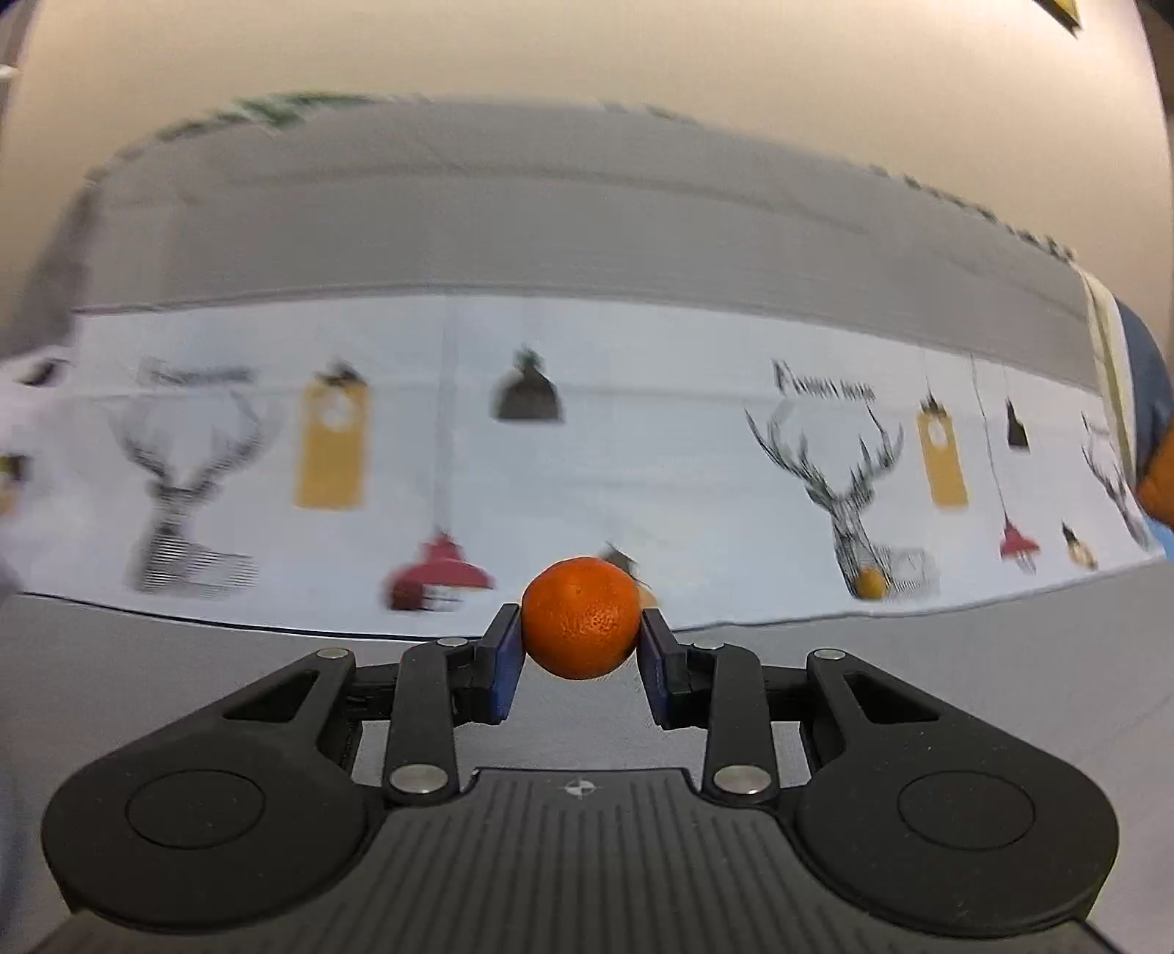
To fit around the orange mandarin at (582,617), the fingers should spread 0.03 m.
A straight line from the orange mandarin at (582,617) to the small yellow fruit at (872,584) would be 0.41 m long.
